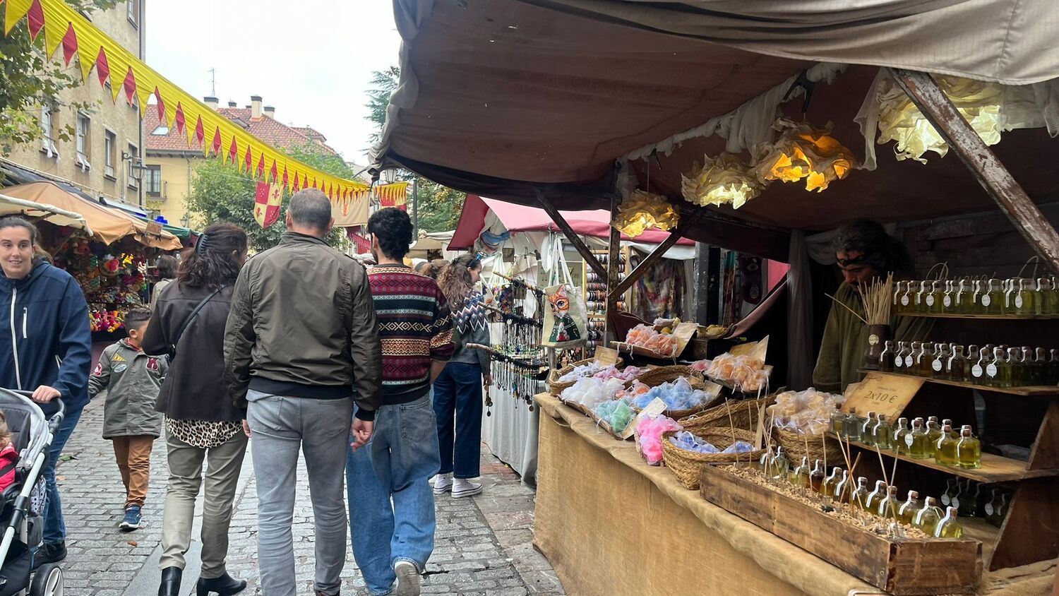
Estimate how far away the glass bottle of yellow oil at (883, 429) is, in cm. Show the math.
Endpoints: (883, 414), (881, 448)
Physical size ~ 12.3 cm
Size in the image = sqrt((883 - 881)**2 + (448 - 414)**2) = 34 px
Focal length ~ 700 px
Distance = focal length * physical size / size in the image = 700 * 12.3 / 34 = 253.2 cm
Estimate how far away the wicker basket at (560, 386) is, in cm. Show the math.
Endpoints: (547, 390), (593, 357)
Physical size ~ 41.5 cm
Size in the image = sqrt((593 - 547)**2 + (390 - 357)**2) = 57 px
Distance = focal length * physical size / size in the image = 700 * 41.5 / 57 = 509.6 cm
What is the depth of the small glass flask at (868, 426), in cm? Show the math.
Endpoints: (871, 411), (865, 444)
Physical size ~ 12.0 cm
Size in the image = sqrt((871 - 865)**2 + (444 - 411)**2) = 34 px
Distance = focal length * physical size / size in the image = 700 * 12.0 / 34 = 247.1 cm
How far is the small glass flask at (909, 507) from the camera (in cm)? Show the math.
Endpoints: (918, 493), (901, 523)
Physical size ~ 10.6 cm
Size in the image = sqrt((918 - 901)**2 + (523 - 493)**2) = 34 px
Distance = focal length * physical size / size in the image = 700 * 10.6 / 34 = 218.2 cm
